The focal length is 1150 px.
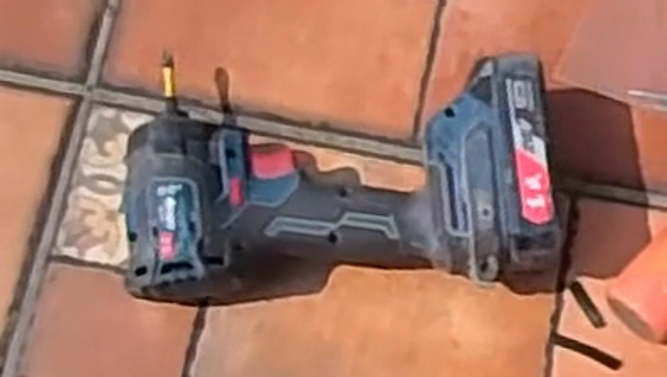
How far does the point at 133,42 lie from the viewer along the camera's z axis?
68.6 cm

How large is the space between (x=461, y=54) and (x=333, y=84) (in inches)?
3.04

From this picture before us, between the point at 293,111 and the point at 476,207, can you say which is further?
the point at 293,111

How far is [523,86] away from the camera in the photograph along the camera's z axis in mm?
594

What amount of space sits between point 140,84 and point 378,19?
147 millimetres

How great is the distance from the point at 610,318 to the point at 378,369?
0.131m

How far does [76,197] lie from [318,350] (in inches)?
6.46

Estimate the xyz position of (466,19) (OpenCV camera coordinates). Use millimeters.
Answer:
(79, -101, 683)

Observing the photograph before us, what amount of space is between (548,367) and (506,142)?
0.131m

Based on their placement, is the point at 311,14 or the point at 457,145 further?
the point at 311,14

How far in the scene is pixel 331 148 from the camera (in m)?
0.664

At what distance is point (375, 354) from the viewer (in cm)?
63.1

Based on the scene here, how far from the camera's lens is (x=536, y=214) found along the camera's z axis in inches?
22.74

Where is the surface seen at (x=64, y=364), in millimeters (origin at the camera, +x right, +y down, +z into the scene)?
(-148, 97, 634)

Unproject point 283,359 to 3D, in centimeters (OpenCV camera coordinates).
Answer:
(-2.8, 9.3, 63.0)

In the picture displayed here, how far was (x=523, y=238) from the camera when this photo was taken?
0.576 metres

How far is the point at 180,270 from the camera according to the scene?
0.587 meters

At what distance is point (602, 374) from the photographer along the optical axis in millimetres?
625

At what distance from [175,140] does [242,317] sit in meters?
0.106

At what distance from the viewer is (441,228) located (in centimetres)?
58.6
